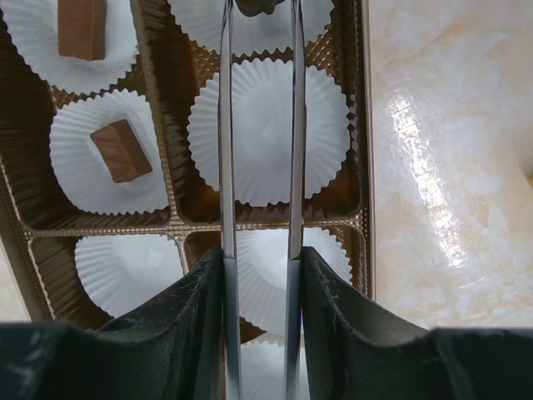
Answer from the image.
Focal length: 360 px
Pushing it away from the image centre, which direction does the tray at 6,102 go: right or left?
left
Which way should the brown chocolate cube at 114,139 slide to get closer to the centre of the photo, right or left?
right
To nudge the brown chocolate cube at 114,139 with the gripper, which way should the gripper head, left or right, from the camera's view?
left
